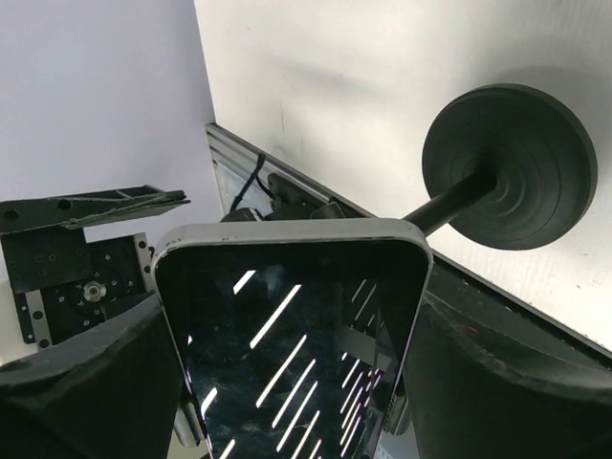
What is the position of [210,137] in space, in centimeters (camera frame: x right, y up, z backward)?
(-17.8, 17.3, -77.3)

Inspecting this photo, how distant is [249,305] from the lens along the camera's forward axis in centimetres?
10.4

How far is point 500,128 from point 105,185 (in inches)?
25.54

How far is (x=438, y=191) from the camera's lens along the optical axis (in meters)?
0.313

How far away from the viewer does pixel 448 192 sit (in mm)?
248

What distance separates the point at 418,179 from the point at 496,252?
0.321ft

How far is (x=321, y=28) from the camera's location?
417 millimetres

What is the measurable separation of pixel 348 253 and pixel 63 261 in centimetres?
26.1

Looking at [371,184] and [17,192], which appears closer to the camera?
[371,184]

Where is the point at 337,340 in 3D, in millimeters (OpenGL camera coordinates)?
(8, -30, -113)

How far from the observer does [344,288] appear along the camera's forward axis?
0.103 metres

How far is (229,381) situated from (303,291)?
0.037 meters

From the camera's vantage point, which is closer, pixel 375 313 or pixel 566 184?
pixel 375 313

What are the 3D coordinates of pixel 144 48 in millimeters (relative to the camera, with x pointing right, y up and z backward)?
(-251, 283, -640)

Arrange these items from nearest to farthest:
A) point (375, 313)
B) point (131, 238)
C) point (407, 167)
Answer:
1. point (375, 313)
2. point (131, 238)
3. point (407, 167)

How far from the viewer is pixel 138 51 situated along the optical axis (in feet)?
2.087

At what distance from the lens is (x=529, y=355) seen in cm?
7.6

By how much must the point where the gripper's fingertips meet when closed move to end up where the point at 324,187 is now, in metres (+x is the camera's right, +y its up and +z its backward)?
(0.026, 0.072, -0.384)

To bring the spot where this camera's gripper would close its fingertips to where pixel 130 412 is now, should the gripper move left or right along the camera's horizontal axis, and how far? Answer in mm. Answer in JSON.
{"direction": "left", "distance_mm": 25}

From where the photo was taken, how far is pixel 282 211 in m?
0.591

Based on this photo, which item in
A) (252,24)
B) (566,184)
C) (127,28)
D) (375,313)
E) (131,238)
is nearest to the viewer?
(375,313)

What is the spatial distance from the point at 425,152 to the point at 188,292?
25.3 centimetres

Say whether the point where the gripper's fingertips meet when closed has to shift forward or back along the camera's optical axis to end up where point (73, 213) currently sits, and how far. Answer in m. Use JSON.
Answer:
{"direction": "forward", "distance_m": 0.126}

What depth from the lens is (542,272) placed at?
0.331 meters

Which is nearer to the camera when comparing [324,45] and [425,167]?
[425,167]

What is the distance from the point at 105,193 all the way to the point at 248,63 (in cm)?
33.7

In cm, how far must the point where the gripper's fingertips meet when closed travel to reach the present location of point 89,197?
20.3
